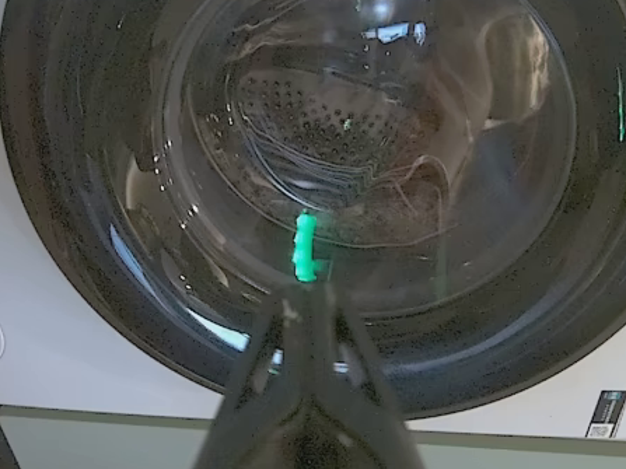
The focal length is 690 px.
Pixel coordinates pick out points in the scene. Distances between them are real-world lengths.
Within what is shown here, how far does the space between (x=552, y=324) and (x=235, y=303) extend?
0.808ft

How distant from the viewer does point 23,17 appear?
16.65 inches

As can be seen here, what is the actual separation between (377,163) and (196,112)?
0.452ft

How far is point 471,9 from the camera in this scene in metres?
0.43

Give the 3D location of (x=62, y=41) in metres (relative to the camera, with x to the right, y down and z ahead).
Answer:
(-0.158, -0.122, 0.430)

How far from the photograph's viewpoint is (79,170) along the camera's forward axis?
0.48 meters

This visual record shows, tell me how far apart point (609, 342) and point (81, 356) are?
469mm

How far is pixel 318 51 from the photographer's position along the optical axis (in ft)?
1.55

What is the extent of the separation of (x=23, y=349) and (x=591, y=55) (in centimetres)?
55.0

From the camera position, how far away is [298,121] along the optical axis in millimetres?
503

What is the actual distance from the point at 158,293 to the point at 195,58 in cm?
18.7

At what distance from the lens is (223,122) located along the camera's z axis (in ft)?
1.65

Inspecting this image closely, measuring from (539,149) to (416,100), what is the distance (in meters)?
0.09

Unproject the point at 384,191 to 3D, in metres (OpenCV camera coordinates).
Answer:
(0.055, -0.034, 0.525)

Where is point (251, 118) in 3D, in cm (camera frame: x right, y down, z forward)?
(-4.5, -8.6, 50.4)

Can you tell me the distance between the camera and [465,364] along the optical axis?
55.1 cm

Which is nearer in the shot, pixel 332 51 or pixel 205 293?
pixel 332 51

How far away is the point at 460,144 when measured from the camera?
49.2 centimetres

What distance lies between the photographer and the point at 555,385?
0.60 metres
